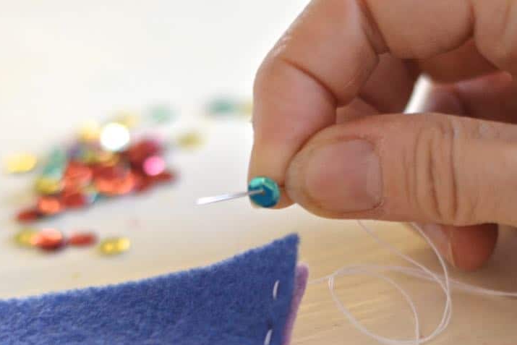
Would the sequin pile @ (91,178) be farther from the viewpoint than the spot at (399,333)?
Yep

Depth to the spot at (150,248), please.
The depth is 25.8 centimetres.

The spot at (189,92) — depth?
Estimated at 34.5 centimetres.

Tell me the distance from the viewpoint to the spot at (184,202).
The camera is 27.8 centimetres from the spot at (184,202).

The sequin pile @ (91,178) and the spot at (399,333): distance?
roughly 9.8 centimetres

